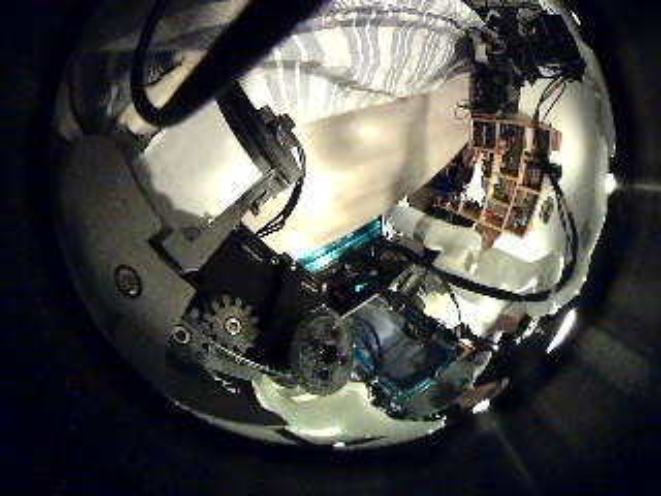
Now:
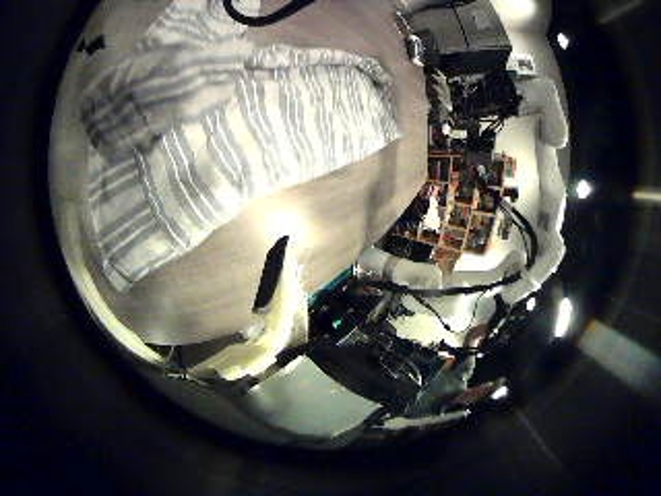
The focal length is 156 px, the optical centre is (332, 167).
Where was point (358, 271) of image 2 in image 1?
[388, 231]
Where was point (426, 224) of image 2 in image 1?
[469, 194]
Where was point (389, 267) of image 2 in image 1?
[421, 228]
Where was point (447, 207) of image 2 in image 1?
[491, 179]
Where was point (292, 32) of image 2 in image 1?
out of view
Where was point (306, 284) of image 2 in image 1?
[321, 234]
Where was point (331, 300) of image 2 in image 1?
[356, 260]
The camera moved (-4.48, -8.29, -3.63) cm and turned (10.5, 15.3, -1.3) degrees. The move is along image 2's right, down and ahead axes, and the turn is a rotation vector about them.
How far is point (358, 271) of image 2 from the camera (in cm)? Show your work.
Match in image 1: (388, 231)
Lens distortion: too large to triangulate
Depth ≈ 57.0 cm
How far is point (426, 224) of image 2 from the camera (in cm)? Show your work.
Match in image 1: (469, 194)
Lens distortion: too large to triangulate
Depth ≈ 148.6 cm
